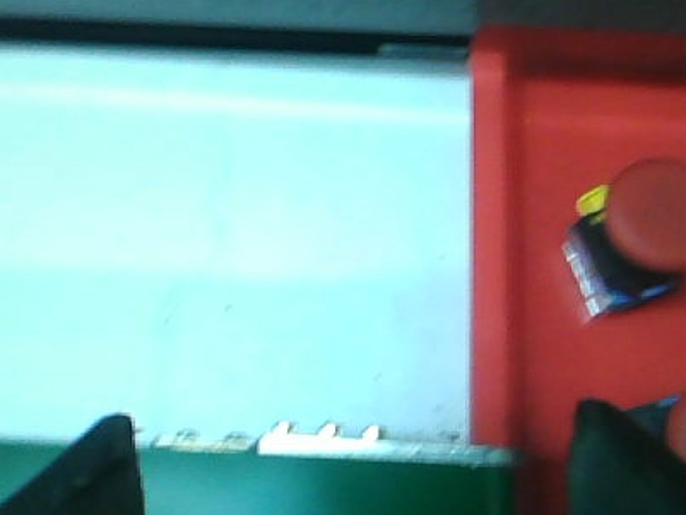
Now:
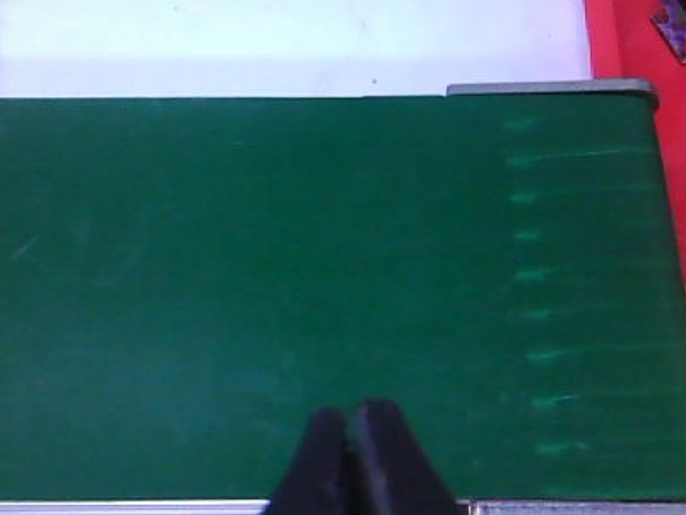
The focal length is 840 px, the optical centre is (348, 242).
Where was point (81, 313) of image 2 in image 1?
out of view
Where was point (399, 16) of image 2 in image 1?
[264, 223]
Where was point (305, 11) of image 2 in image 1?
[153, 209]
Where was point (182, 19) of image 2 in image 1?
[5, 216]
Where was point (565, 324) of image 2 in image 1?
out of view
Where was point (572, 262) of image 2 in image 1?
out of view
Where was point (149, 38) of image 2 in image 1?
out of view
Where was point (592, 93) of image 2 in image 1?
[435, 466]
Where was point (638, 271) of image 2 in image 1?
out of view
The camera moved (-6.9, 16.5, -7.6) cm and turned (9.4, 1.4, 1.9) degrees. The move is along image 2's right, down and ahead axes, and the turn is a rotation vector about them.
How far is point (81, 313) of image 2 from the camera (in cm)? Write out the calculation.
In image 1: out of view, so can't triangulate
Depth by eye ≈ 28.7 cm
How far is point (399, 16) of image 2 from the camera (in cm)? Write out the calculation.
In image 1: (264, 223)
Lens distortion: small
With the camera's turn undone = (264, 223) rotated by (-9.4, -1.4, -1.9) degrees = (244, 365)
Disparity in y = 365 - 16 = 349 px
Pixels from centre = 365 - 242 = 123 px
Depth = (focal length * move down - pixels from centre * move ahead) / disparity = (840 * 16.5 - 123 * (-7.6)) / 349 = (13860 - (-934.8)) / 349 = 14794.8 / 349 = 42.4 cm
